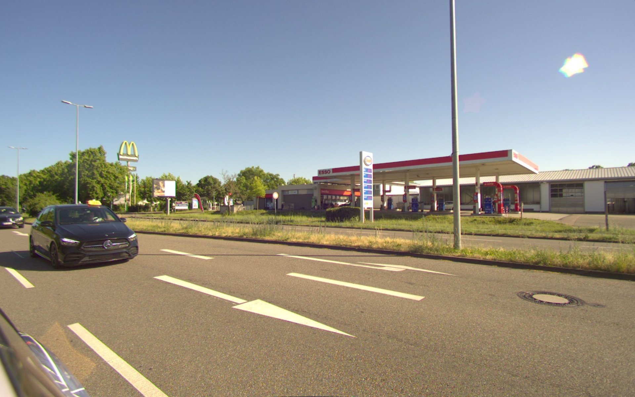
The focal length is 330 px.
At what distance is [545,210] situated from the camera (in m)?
47.2

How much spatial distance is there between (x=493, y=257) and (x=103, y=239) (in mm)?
9540

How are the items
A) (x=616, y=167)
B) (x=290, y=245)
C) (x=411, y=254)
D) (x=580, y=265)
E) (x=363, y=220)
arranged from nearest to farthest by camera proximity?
(x=580, y=265)
(x=411, y=254)
(x=290, y=245)
(x=363, y=220)
(x=616, y=167)

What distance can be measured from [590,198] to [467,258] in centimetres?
4908

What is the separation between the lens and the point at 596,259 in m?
6.88

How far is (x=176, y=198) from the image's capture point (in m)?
67.2

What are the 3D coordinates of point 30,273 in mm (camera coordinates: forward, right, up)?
(7383, -6320, -1662)

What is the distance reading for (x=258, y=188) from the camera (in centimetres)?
3957

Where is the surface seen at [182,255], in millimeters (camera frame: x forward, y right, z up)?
(9735, -3851, -1674)

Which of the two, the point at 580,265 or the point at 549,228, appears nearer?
the point at 580,265

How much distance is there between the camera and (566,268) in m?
6.73

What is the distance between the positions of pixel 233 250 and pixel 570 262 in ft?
28.7

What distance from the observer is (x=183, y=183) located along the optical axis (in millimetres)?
67510

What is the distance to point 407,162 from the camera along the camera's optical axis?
119ft

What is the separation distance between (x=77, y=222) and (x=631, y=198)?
187 ft

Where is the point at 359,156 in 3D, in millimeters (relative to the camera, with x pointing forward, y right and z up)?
(30225, 4310, 3634)

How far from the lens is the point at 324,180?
5260 cm

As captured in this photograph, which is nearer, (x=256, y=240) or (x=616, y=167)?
(x=256, y=240)

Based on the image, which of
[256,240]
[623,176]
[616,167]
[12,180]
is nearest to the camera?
[256,240]

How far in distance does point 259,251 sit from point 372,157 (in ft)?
75.0

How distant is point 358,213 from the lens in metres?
31.3

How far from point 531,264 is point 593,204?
49.0 meters
